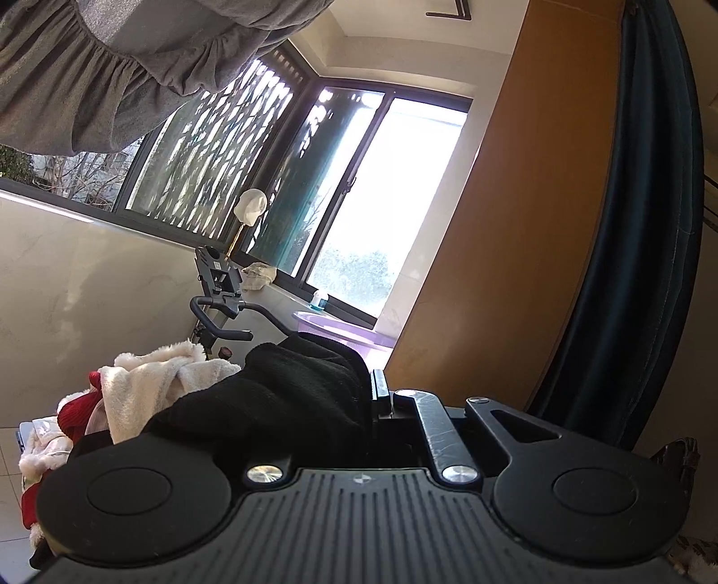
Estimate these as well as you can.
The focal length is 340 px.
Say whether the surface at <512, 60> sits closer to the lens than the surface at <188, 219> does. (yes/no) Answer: Yes.
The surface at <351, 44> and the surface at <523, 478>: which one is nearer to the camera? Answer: The surface at <523, 478> is the nearer one.
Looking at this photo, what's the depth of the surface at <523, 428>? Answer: Roughly 3 in from the viewpoint.
